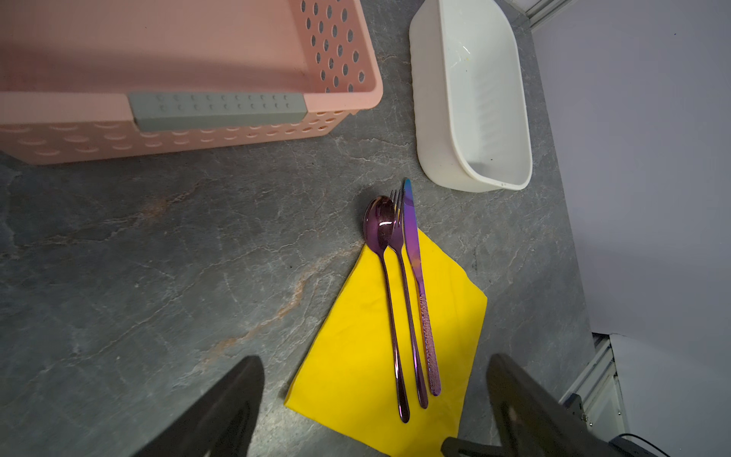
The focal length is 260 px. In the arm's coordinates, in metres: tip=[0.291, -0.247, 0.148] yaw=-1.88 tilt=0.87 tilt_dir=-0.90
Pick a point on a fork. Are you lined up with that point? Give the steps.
Fork: at (396, 226)
Going straight down, the gripper lands at: (272, 326)
Error right in the picture: about 0.119 m
Error up in the picture: about 0.088 m
Picture right, in the arm's axes = (cos(yaw), sin(yaw)) = (cos(-1.88), sin(-1.88)) = (-0.304, -0.953)
Picture up, in the arm's axes = (-sin(yaw), cos(yaw)) = (0.953, -0.304)
Move = error right * picture right + error up * picture up = 0.119 * (-0.304, -0.953) + 0.088 * (0.953, -0.304) = (0.048, -0.140) m
Target = tip + move = (0.291, -0.247) + (0.048, -0.140) = (0.339, -0.387) m
Distance to move = sqrt(0.048^2 + (-0.140)^2) = 0.148 m
Lined up (within 0.02 m)? 0.148 >= 0.02, so no
